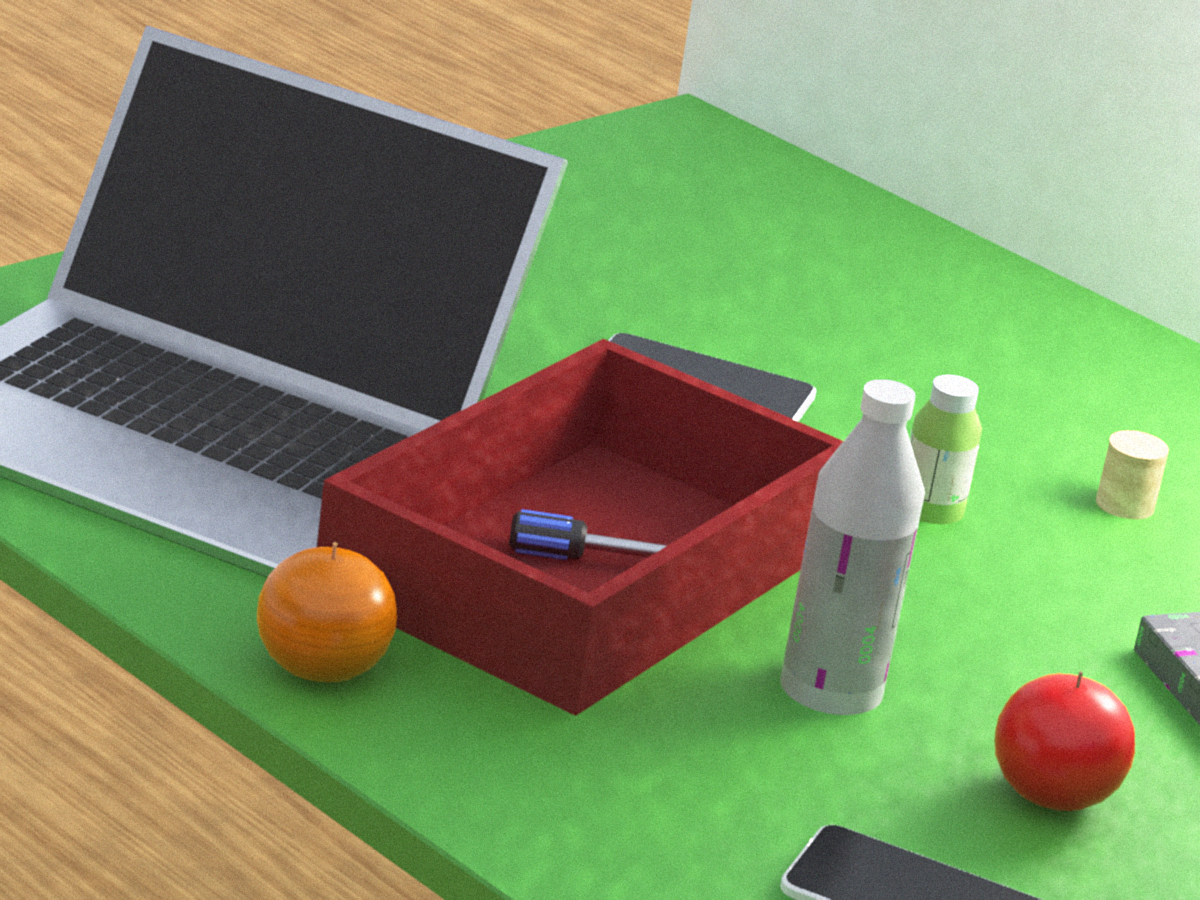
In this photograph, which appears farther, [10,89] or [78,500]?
[10,89]

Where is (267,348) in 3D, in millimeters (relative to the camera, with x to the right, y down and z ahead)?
(-226, -69, 2343)

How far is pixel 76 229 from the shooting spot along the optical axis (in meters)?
2.40

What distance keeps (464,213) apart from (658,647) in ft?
1.24

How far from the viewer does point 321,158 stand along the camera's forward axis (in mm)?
2350

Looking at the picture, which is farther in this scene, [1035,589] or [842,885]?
[1035,589]

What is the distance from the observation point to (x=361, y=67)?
5.38m

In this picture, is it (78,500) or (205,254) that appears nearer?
(78,500)

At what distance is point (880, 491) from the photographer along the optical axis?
6.591ft

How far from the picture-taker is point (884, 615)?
6.723ft

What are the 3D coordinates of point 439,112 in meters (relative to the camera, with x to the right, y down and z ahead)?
(-0.244, -0.514, 5.259)

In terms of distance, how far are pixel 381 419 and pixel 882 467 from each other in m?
0.43

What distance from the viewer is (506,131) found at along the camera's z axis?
5.23 meters

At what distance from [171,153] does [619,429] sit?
14.53 inches

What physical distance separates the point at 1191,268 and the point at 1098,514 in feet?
1.11

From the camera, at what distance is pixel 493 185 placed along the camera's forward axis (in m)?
2.31

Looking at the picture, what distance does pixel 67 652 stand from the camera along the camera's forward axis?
3749 mm
